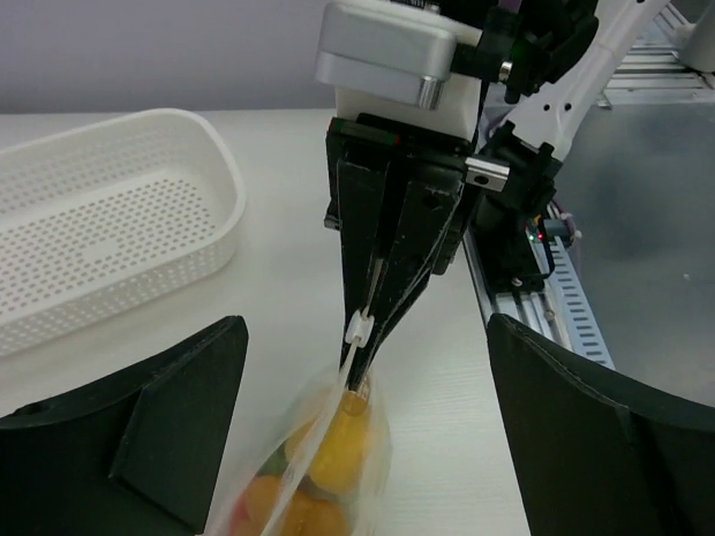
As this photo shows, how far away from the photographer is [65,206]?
1.876 ft

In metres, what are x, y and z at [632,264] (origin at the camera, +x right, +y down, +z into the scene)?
(0.353, -0.004, 0.570)

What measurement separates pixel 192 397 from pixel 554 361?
8.5 cm

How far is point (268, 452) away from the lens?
0.423 meters

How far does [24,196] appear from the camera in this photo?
1.803 ft

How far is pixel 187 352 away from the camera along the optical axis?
10.7 centimetres

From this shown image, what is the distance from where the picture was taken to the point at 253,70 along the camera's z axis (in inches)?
27.55

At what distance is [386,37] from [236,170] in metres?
0.408

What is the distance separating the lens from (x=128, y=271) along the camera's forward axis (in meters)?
0.429

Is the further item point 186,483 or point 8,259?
point 8,259

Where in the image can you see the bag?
[322, 465]

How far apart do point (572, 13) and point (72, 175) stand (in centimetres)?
57.2

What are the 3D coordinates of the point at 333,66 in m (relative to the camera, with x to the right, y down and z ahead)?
(-0.007, -0.064, 0.142)

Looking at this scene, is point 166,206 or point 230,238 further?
point 166,206

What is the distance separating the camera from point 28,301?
0.497 meters

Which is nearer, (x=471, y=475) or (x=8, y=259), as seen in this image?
(x=471, y=475)

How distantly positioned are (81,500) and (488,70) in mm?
144

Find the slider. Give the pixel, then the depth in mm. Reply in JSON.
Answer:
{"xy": [358, 329], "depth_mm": 223}

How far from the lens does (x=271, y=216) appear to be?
0.587 m
